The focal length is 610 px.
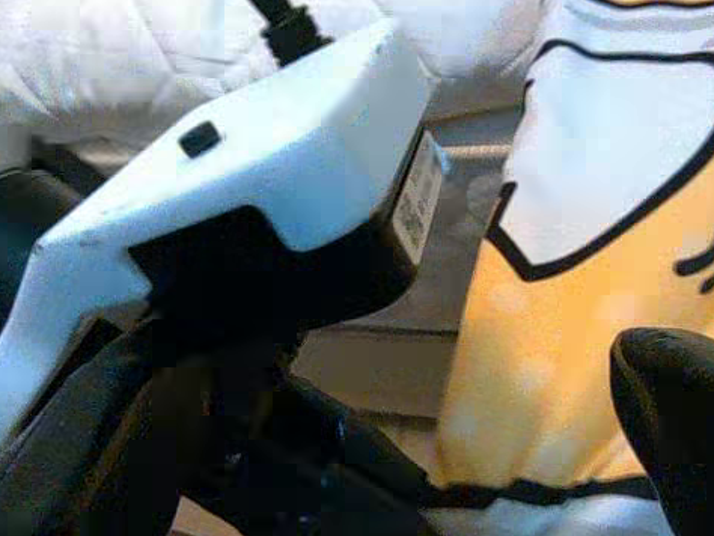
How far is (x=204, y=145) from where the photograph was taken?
9.2cm

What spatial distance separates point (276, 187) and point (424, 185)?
29 millimetres

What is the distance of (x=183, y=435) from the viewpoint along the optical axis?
3.34 inches

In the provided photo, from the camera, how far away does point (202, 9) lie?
447 millimetres

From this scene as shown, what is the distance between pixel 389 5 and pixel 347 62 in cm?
32.9

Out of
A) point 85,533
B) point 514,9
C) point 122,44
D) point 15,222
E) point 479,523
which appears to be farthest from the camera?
point 122,44

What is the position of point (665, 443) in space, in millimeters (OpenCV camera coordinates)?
(45, 26, 87)

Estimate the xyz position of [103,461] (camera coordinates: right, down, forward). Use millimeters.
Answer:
(-27, 21, 65)

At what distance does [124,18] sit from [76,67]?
0.225 feet

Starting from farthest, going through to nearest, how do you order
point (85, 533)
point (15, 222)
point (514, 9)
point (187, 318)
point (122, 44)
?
point (122, 44), point (514, 9), point (15, 222), point (187, 318), point (85, 533)

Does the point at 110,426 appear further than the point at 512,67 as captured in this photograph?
No

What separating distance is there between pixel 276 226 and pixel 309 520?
8.2cm

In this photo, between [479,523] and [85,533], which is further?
[479,523]

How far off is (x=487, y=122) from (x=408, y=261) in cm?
33.5

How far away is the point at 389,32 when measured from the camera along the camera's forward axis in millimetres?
99

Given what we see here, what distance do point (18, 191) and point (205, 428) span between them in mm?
71

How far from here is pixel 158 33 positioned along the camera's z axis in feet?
1.49

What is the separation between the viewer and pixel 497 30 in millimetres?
364

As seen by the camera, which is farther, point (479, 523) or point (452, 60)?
point (452, 60)

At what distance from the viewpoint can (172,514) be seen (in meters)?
0.08

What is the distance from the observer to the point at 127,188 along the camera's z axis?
0.10 m

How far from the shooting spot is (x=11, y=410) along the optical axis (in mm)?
102

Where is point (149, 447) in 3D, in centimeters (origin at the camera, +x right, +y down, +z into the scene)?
(-2.5, 2.2, 7.5)
